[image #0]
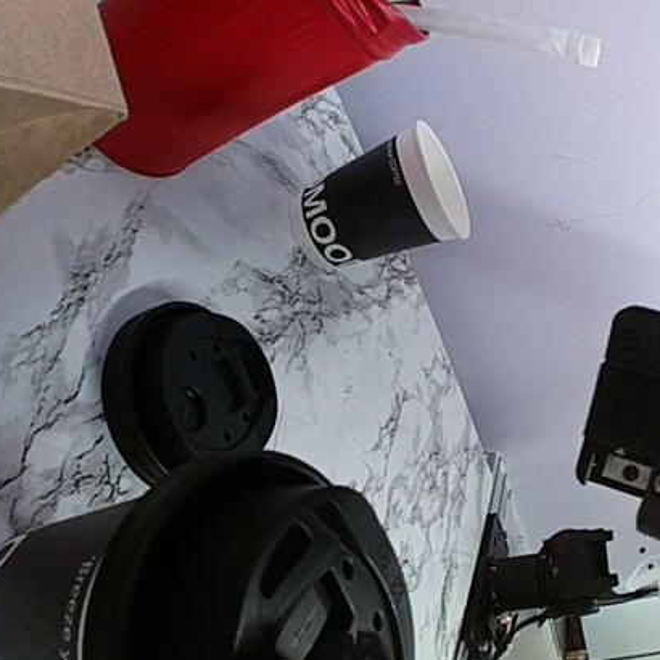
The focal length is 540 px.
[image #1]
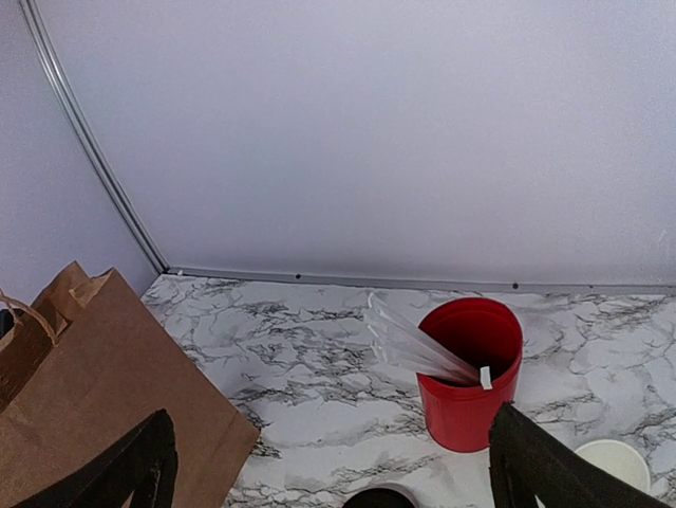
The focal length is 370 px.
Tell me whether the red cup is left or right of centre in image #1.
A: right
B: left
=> A: right
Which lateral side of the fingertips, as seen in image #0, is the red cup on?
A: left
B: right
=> A: left
